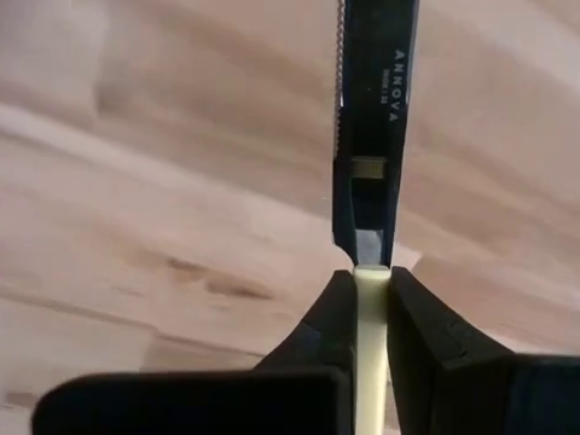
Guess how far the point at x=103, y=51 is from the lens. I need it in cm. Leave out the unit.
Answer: 12.8
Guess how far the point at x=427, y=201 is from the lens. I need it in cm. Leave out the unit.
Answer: 15.7
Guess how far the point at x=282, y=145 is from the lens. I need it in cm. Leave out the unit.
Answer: 14.4
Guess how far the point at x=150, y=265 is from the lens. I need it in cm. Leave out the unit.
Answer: 17.3
